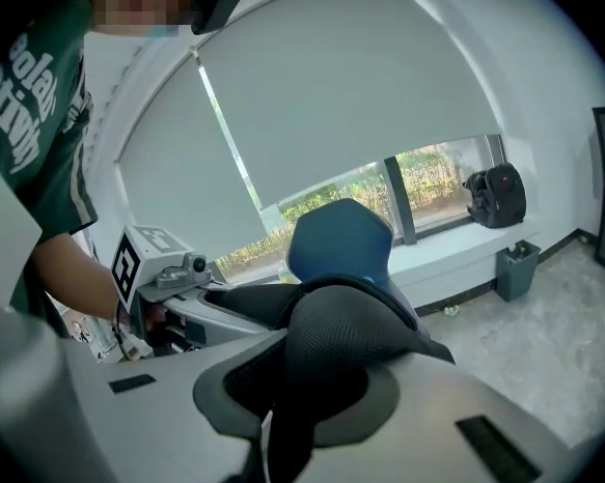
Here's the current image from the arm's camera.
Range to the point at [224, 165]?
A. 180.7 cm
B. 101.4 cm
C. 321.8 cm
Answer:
B
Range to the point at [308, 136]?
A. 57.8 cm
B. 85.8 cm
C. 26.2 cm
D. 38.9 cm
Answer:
B
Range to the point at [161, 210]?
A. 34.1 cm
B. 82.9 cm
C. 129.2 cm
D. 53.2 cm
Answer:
C
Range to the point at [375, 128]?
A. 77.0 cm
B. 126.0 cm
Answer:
A
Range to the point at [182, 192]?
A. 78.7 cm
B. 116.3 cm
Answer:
B
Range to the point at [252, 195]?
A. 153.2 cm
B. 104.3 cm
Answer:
B
